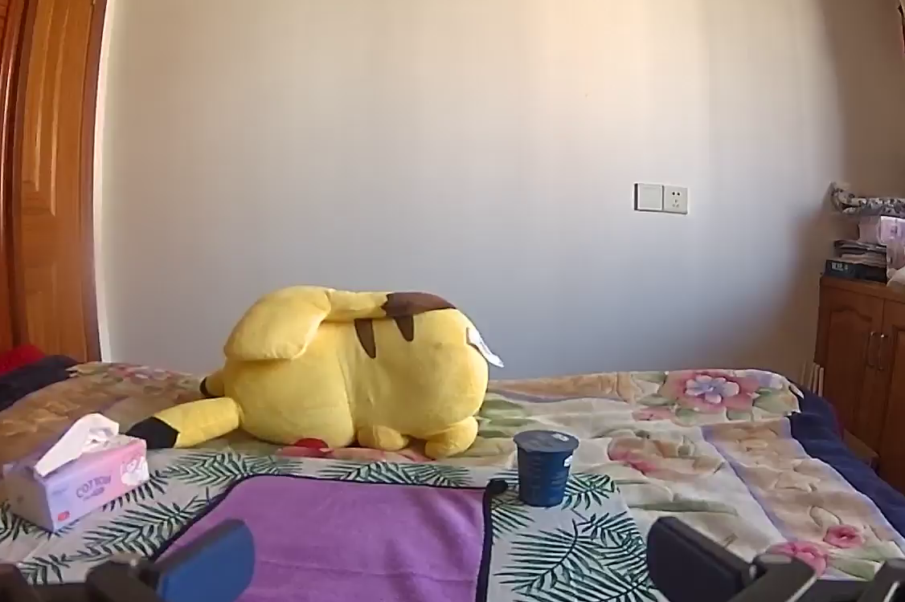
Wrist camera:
[INFO] the dark blue cup at (546, 453) real width: 5 cm
[INFO] farther from lens, the pink tissue box at (55, 500) or the yellow plush toy: the yellow plush toy
[INFO] the dark blue cup at (546, 453) depth value: 59 cm
[INFO] the dark blue cup at (546, 453) major axis length: 8 cm
[INFO] the yellow plush toy at (376, 369)–the pink tissue box at (55, 500) distance: 46 cm
